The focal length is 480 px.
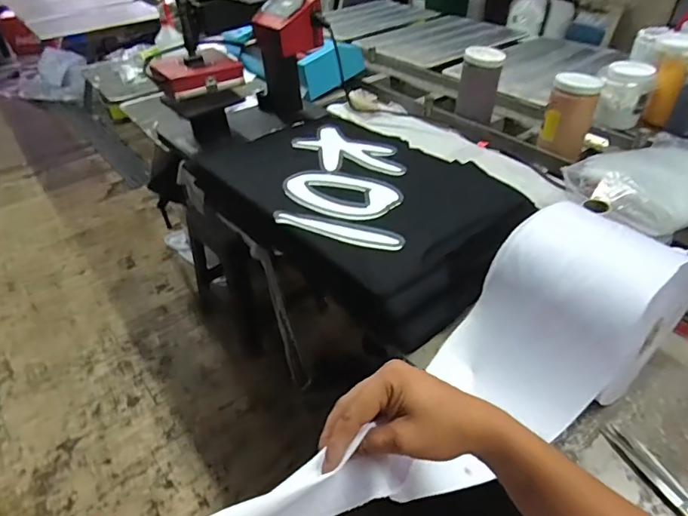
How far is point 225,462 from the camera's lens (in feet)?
4.503

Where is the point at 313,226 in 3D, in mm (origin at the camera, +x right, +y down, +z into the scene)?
(-48, -50, 762)

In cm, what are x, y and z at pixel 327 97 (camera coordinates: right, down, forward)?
(-4.7, -44.6, 134.1)

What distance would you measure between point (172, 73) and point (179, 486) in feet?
3.516

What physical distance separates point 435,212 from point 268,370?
37.75 inches

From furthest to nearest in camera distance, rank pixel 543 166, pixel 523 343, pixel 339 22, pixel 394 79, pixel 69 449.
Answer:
1. pixel 339 22
2. pixel 394 79
3. pixel 69 449
4. pixel 543 166
5. pixel 523 343

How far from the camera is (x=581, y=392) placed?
529mm

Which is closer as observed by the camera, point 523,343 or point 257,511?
point 257,511

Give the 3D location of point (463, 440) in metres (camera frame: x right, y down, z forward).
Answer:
(0.088, 0.135, 0.356)

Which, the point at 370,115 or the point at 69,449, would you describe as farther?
the point at 69,449

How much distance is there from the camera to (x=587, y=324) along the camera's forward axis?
51.5 centimetres

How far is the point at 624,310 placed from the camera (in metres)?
0.500

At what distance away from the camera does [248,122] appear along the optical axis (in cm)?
123.5

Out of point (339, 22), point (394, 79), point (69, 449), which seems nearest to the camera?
point (69, 449)

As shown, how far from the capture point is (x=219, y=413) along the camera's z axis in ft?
4.905

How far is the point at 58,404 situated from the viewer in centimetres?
155.6

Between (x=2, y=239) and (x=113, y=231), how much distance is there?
51.0 cm

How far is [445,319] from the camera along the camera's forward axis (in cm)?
66.1

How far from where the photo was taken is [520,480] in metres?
0.362

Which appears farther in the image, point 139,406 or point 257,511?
point 139,406

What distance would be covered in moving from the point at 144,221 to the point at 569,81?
1.923 meters

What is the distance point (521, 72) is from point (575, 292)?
48.08 inches

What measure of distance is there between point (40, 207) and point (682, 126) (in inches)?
102.85
